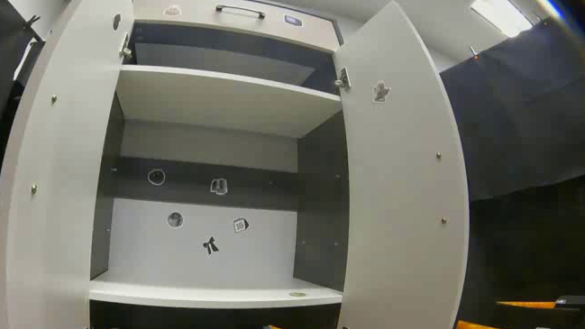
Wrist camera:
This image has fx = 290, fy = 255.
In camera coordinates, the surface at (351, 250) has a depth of 572 mm.
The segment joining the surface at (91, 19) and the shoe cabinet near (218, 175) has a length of 523 mm.
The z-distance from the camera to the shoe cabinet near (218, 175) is 719 mm.
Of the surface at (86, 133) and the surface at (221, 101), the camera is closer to the surface at (86, 133).
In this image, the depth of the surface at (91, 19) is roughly 276 mm.
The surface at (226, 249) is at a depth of 684 mm.
